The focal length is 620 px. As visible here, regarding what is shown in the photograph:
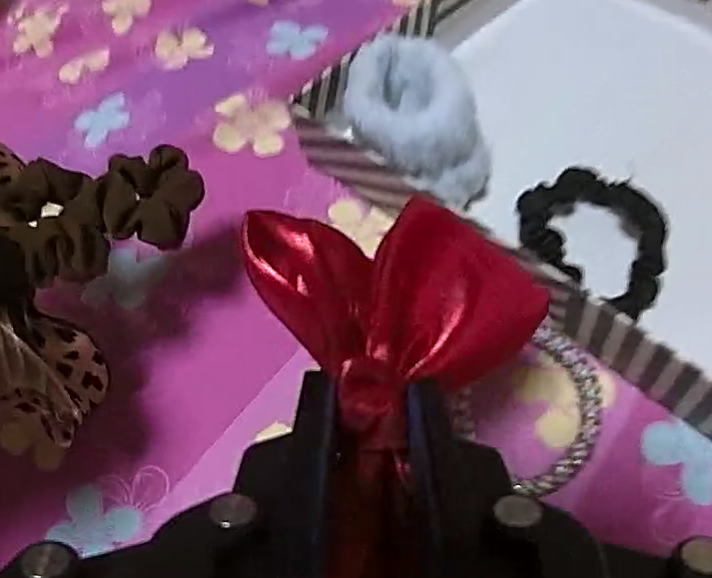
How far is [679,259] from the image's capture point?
0.736 ft

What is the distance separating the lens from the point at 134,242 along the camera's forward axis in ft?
0.91

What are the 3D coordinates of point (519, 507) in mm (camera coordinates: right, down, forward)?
(22, 30, 76)

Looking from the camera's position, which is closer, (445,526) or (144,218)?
(445,526)

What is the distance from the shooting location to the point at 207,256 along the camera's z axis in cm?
26.7

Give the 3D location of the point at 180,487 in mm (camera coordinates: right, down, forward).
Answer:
(-64, 74, 210)

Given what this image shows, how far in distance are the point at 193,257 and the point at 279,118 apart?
90 millimetres

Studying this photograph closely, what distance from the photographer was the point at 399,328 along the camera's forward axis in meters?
0.13

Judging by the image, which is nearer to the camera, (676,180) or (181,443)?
(181,443)

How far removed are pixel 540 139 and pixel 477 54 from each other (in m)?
0.07

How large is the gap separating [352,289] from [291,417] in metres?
0.10

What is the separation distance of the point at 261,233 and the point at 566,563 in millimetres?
94

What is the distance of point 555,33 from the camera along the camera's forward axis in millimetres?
312

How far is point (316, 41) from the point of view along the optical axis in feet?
1.13

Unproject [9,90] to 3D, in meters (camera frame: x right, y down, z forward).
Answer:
(-0.253, -0.139, 0.375)

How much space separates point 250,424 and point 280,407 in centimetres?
1.3

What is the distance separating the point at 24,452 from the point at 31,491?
19 millimetres

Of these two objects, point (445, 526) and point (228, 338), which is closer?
point (445, 526)

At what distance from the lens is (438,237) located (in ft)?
0.45

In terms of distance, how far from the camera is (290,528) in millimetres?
78

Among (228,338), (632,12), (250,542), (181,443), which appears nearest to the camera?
(250,542)

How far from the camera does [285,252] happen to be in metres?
0.13

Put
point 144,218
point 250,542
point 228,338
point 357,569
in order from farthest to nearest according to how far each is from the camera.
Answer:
1. point 228,338
2. point 144,218
3. point 357,569
4. point 250,542
